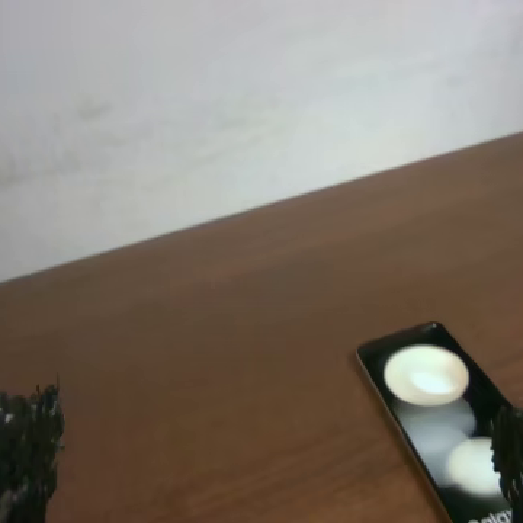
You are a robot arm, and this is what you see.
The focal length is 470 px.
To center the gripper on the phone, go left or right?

right

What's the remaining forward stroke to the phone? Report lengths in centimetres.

approx. 17 cm

